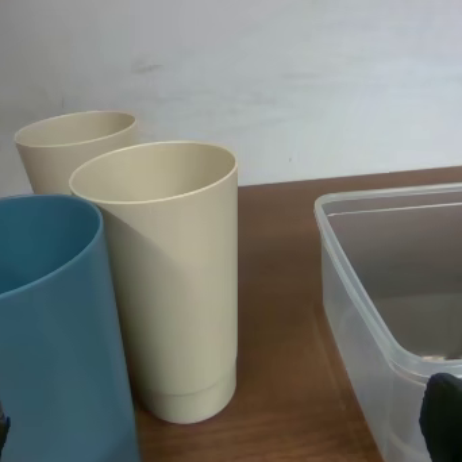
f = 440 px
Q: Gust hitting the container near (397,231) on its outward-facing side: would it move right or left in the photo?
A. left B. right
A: A
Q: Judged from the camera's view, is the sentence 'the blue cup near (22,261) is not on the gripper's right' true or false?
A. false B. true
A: B
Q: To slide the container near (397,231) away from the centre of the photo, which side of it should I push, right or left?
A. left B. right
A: A
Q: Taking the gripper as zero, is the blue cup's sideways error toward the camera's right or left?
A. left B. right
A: A
